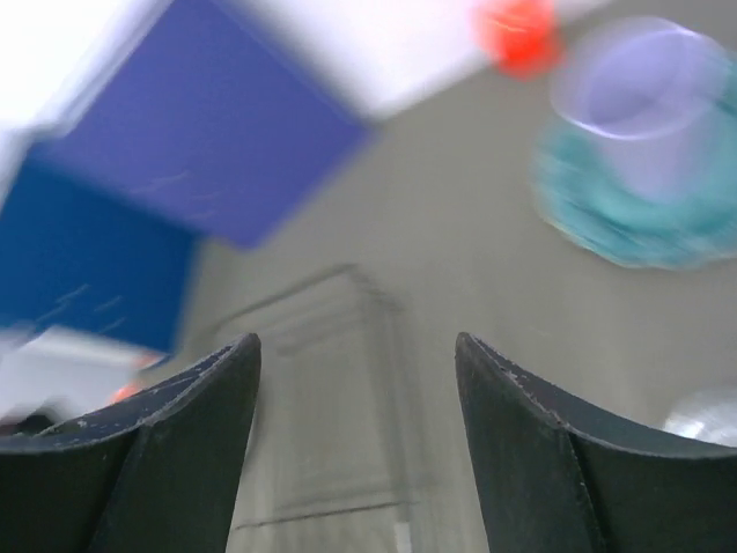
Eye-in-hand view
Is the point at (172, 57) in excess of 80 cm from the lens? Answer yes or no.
No.
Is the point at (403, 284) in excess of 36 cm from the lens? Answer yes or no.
Yes.
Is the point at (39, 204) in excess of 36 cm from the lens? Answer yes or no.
Yes.
